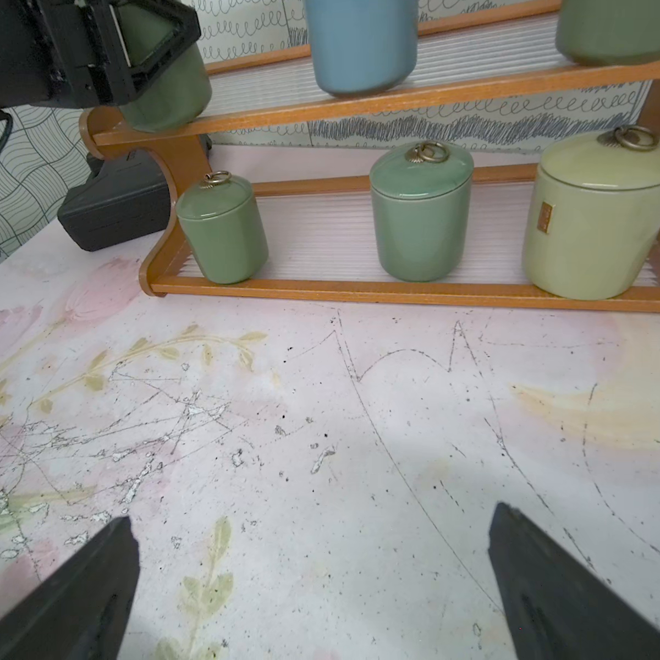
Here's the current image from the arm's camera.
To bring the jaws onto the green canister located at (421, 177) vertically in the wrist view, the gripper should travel 5.5 cm up.
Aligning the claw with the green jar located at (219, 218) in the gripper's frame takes 8.4 cm left and 1.9 cm up.
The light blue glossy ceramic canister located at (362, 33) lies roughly 25.9 cm from the fingertips.
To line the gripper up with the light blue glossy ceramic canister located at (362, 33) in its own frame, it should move 2.9 cm right and 13.5 cm up.
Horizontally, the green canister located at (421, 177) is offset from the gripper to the right.
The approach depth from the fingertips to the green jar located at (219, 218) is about 26.6 cm.
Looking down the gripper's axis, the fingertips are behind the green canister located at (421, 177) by 22.9 cm.
